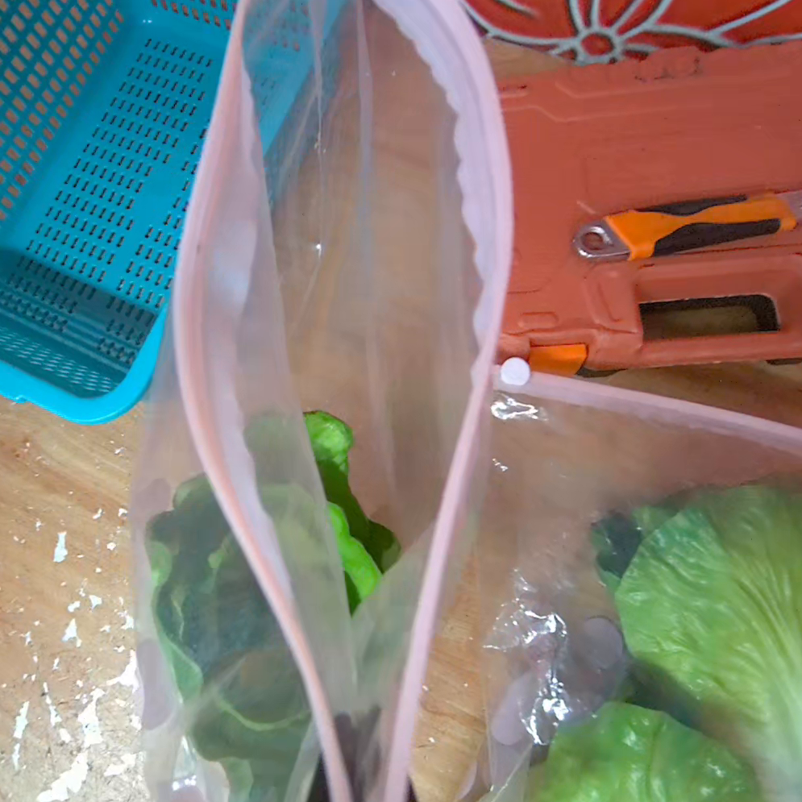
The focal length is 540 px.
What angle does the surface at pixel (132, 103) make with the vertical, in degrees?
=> 89
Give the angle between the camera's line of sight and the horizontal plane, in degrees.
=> 73
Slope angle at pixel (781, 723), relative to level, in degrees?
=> 11
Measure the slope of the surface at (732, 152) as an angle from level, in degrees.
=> 5
